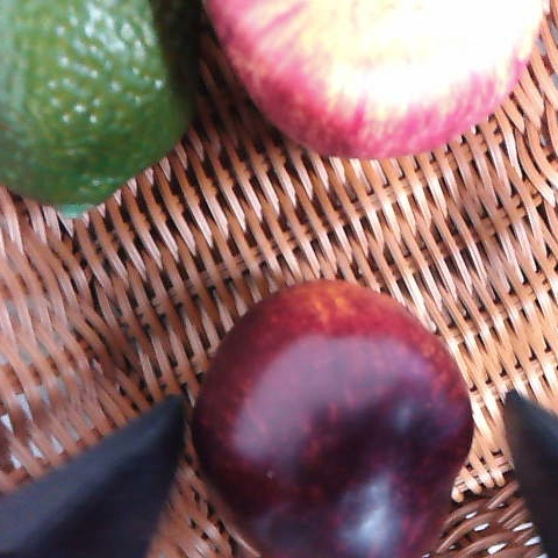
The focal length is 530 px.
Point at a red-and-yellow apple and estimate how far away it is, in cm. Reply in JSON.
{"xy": [372, 64], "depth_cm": 9.1}
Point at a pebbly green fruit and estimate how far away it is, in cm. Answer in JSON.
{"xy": [63, 93], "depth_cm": 10.2}
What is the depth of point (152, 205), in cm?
15.0
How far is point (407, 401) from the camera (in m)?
0.098
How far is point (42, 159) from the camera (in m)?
0.109
